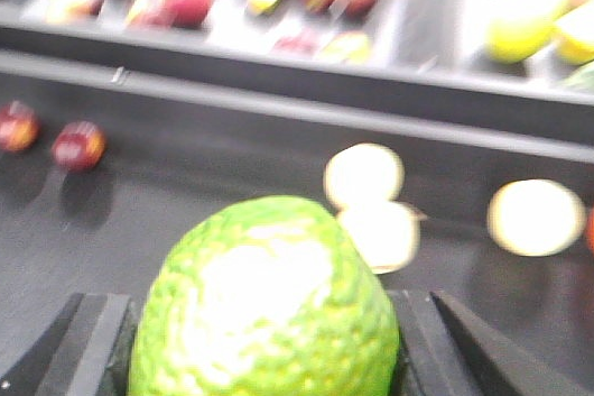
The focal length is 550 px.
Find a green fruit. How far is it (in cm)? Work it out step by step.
Position in the image: (268, 340)
Edge pixels: (138, 334), (397, 334)
Size in the image = 397 − 138 = 259 px
Physical size ≈ 5.2 cm
Distance = focal length × physical size ÷ size in the image = 550 × 5.2 ÷ 259 = 11.0 cm
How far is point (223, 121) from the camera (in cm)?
78.3
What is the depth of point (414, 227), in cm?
68.6
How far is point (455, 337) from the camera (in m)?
0.108
